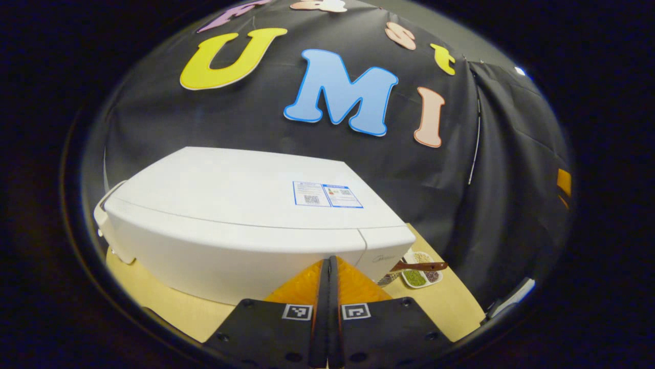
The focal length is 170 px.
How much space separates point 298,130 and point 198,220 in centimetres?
44.0

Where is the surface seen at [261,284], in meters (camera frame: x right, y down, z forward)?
(-0.075, 0.123, 0.143)

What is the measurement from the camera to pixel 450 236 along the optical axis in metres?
0.742

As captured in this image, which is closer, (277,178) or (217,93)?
(277,178)

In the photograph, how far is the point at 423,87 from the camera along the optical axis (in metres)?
0.494

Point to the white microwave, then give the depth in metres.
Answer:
(240, 225), 0.130 metres

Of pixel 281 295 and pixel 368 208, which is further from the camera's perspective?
pixel 368 208

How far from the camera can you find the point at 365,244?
0.485 ft

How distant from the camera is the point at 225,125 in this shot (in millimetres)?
397

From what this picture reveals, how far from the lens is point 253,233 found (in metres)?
0.126

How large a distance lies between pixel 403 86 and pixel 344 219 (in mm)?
648

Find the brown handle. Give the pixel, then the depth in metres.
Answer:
(419, 267), 0.250 metres

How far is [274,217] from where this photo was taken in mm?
154

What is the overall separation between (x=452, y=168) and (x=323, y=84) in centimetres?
72.7

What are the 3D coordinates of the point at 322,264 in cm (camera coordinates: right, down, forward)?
(-0.5, 7.4, 12.6)

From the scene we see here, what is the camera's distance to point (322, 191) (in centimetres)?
23.0

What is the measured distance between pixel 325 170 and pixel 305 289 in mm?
251

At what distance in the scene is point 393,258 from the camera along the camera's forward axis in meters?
0.175

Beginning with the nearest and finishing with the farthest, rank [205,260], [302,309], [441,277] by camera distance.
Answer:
[302,309] → [205,260] → [441,277]
